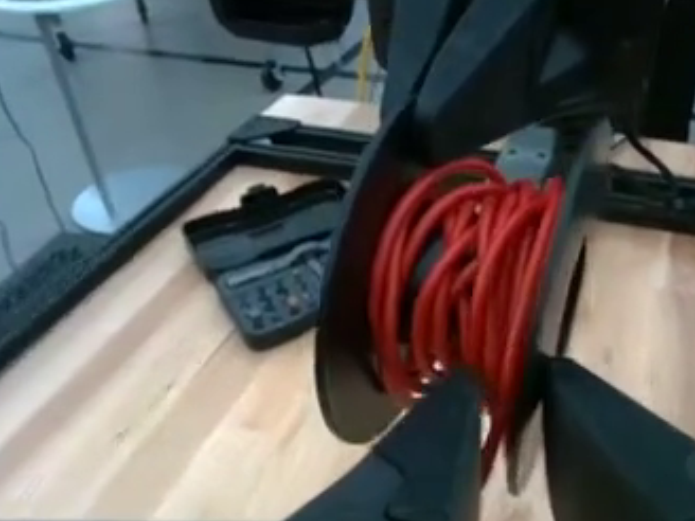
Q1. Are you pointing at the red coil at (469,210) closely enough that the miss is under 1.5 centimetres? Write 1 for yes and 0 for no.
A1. 0

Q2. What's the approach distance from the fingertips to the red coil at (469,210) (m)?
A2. 0.019

